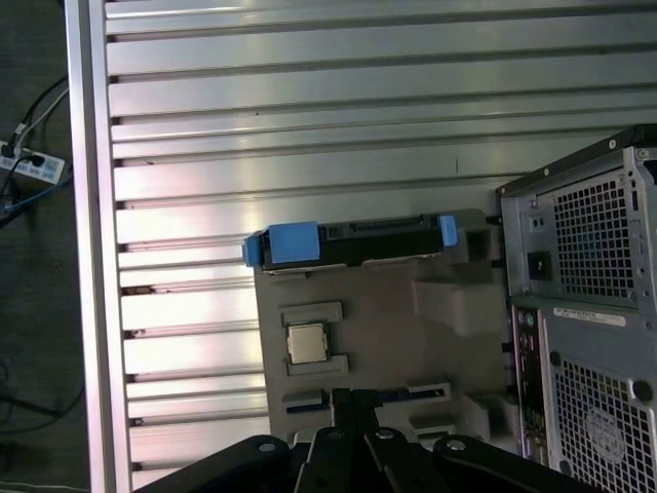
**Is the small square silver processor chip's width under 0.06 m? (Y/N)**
Y

